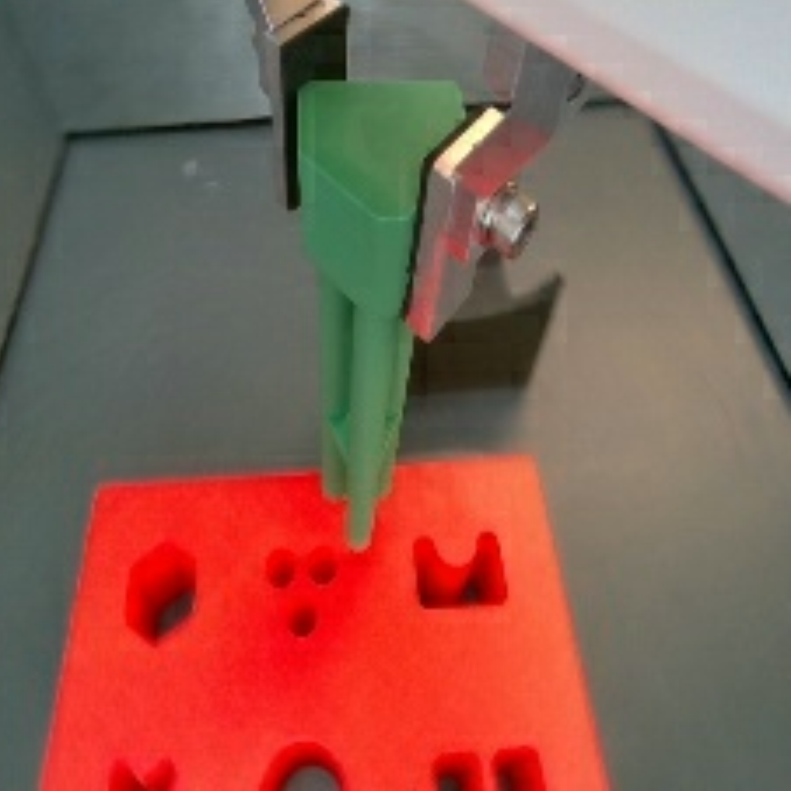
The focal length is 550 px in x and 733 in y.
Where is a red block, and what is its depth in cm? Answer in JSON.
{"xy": [225, 635], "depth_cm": 24.8}
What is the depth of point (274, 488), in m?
0.281
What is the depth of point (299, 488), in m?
0.280
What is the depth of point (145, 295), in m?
0.412
